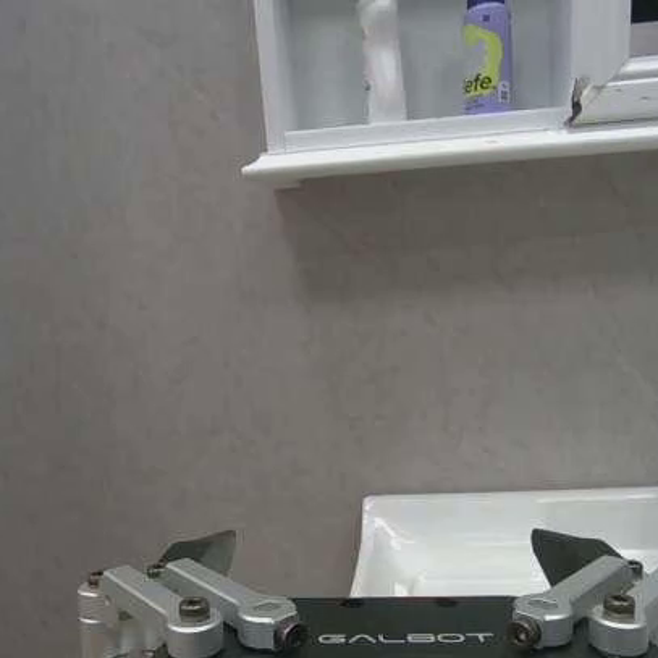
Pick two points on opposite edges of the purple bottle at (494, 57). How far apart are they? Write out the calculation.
True size ≈ 4.1 cm
Endpoints: (466, 57), (511, 57)
Size in the image = 511 − 466 = 45 px
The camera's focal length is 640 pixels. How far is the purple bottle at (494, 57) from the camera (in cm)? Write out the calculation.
Depth = focal length × true size / size in the image = 640 × 4.1 / 45 = 58.3 cm
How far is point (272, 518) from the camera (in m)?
0.809
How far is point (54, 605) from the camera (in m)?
0.880
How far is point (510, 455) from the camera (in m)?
0.755
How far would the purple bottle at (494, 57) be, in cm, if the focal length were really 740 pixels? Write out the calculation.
Depth = focal length × true size / size in the image = 740 × 4.1 / 45 = 67.4 cm
